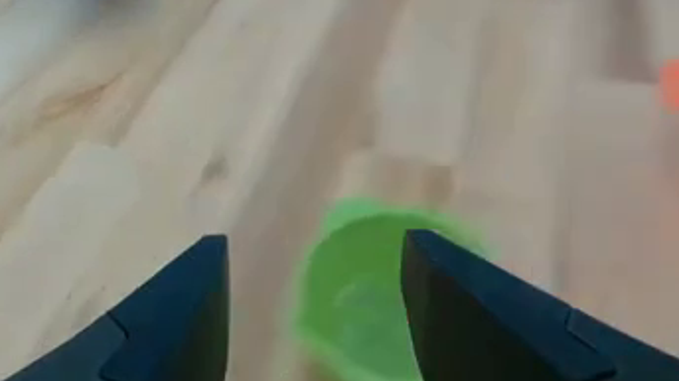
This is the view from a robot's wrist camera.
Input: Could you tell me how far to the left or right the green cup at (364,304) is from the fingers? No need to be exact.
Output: 1 in to the right.
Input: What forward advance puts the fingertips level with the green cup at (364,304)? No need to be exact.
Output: Approx. 4 in.
